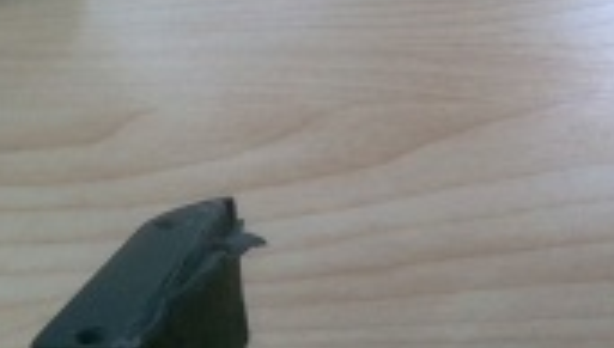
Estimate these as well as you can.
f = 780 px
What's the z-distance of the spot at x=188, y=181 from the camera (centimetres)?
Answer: Looks like 19.5 centimetres.
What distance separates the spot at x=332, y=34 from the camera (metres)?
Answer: About 0.227 metres from the camera.
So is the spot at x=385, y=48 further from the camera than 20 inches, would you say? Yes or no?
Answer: No
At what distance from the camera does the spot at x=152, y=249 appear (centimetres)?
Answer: About 8.8 centimetres.
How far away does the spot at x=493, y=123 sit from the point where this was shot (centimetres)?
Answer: I'd say 18.3 centimetres.
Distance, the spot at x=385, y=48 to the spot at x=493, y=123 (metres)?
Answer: approx 0.045 metres
